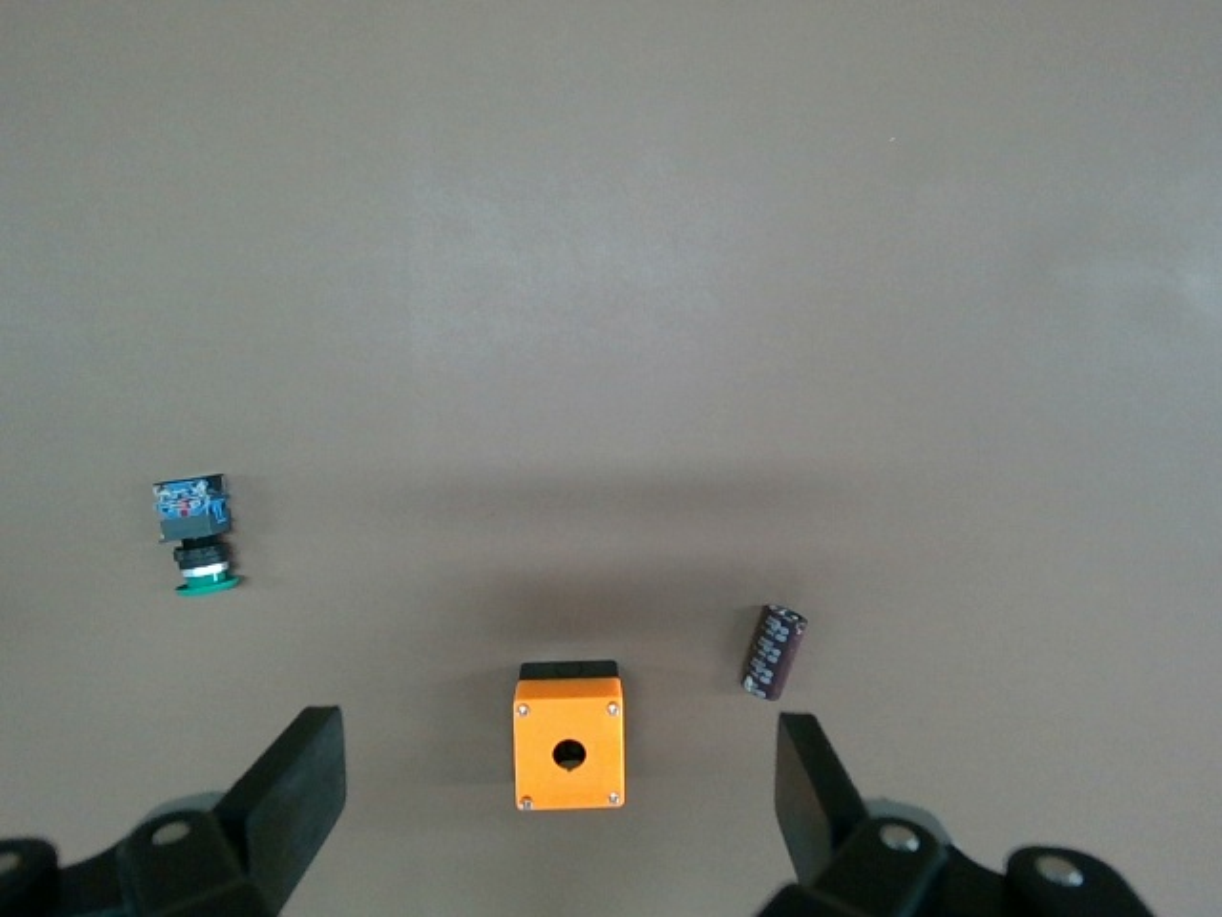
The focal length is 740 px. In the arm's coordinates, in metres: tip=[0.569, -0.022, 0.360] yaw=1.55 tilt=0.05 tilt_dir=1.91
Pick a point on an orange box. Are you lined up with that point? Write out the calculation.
Orange box: at (566, 717)
Spot straight below the gripper: (573, 495)
Error right in the picture ~ -0.007 m
Error up in the picture ~ -0.138 m
Picture right, in the arm's axes = (cos(yaw), sin(yaw)) = (cos(1.55), sin(1.55)) = (0.021, 1.000)
Picture up, in the arm's axes = (-sin(yaw), cos(yaw)) = (-1.000, 0.021)
Move = error right * picture right + error up * picture up = -0.007 * (0.021, 1.000) + (-0.138) * (-1.000, 0.021) = (0.138, -0.010) m
Goal = tip + move = (0.569, -0.022) + (0.138, -0.010) = (0.707, -0.032) m
Distance to move = sqrt(0.138**2 + (-0.010)**2) = 0.138 m
Lined up (within 0.02 m)? 0.138 >= 0.02, so no
